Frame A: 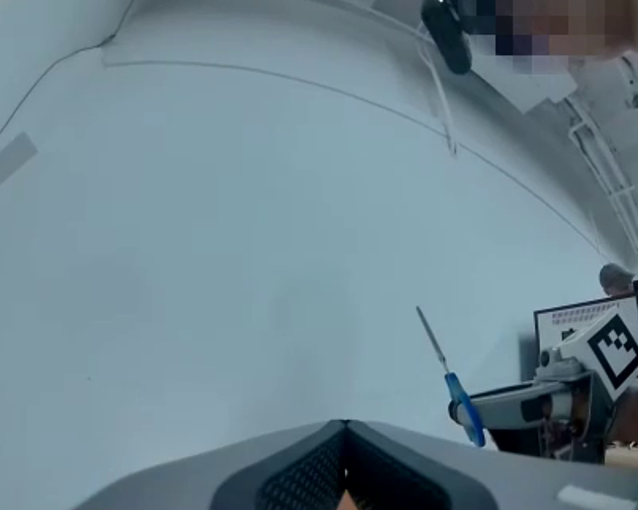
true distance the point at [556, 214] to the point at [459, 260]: 1.423 meters
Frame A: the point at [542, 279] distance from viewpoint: 0.974 meters
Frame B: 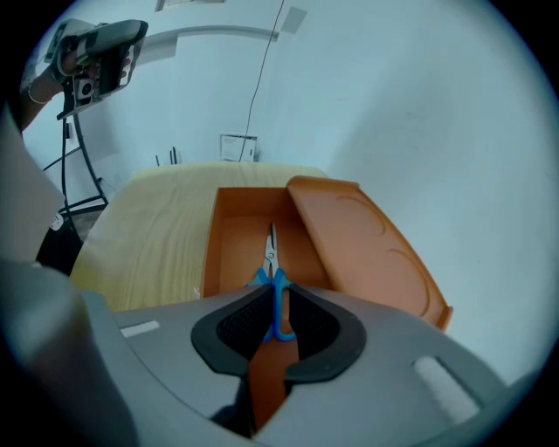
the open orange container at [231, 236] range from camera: 0.182 meters
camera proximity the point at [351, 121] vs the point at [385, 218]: The point at [385, 218]
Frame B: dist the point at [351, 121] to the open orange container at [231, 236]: 0.414 meters
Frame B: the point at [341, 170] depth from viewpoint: 0.358 meters
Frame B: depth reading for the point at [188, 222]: 0.184 meters
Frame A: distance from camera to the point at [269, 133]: 0.779 meters
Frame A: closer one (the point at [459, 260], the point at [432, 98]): The point at [459, 260]
